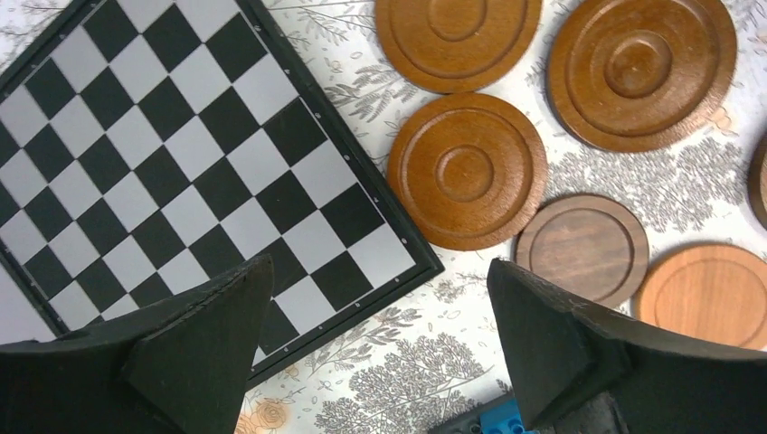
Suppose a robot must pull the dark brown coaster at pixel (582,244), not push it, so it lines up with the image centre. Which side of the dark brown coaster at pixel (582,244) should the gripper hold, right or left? left
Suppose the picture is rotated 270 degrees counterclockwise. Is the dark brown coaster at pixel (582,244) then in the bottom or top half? bottom
